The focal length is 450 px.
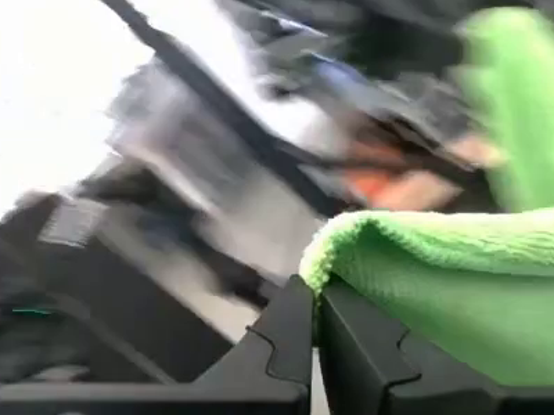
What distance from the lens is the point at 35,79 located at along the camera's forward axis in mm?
2526

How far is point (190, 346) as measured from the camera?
2474 mm

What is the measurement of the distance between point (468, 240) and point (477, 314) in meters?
0.021

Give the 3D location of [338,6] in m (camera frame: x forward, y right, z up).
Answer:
(0.271, 0.037, 0.121)

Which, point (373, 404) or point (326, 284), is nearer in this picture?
point (373, 404)

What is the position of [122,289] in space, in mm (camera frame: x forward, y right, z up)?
(2241, -780, -416)

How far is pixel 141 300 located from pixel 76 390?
241.7 centimetres

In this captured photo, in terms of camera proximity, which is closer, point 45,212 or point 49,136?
point 45,212

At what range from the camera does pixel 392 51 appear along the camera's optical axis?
0.276 m

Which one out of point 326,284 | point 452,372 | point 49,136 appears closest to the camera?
point 452,372

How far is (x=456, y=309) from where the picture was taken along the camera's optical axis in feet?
0.353

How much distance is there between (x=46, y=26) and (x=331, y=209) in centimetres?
246.8

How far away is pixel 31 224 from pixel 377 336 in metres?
2.296

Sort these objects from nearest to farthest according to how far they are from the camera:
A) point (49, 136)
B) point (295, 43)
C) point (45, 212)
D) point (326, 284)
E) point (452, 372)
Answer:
point (452, 372)
point (326, 284)
point (295, 43)
point (45, 212)
point (49, 136)

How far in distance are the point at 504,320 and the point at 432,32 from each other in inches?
7.99

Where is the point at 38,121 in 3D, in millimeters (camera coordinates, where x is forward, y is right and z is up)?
(2572, -1386, 502)

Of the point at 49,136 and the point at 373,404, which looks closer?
the point at 373,404

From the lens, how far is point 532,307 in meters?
0.108

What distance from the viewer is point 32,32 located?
246.9 cm

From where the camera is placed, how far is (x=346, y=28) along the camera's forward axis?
27.4 centimetres

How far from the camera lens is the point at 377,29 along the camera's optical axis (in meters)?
0.271

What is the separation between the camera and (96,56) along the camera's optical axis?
266.1cm

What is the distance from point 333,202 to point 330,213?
0.019 meters
